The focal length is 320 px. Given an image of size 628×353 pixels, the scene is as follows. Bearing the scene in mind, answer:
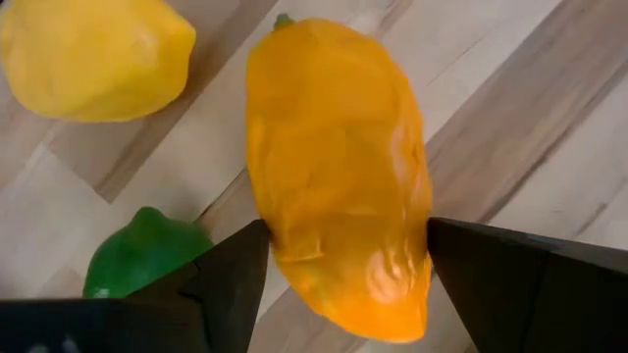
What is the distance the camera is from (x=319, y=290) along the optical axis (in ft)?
0.307

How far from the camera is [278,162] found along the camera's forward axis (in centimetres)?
9.8

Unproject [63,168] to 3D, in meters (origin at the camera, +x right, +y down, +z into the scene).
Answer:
(-0.119, -0.004, 0.146)

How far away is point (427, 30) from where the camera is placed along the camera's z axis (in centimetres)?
13.1

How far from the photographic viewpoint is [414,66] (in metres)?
0.133

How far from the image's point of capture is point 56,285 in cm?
15.2

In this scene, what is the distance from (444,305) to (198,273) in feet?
0.387

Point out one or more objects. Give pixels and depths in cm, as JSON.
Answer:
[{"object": "yellow lemon", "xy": [93, 59], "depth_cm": 10.3}, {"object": "orange mango", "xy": [339, 171], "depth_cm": 9.4}, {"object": "green lime", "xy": [142, 256], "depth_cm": 11.1}]

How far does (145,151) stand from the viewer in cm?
14.3

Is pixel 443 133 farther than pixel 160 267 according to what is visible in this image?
Yes

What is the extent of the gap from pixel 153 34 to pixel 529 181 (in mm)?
158

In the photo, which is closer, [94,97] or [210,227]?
[94,97]

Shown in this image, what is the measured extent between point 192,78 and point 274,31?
0.174 ft

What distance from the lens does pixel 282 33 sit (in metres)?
0.102

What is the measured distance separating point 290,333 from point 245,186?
2.84 inches

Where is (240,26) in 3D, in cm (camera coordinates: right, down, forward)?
(-3.4, -6.4, 13.5)

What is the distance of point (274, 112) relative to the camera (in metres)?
0.099
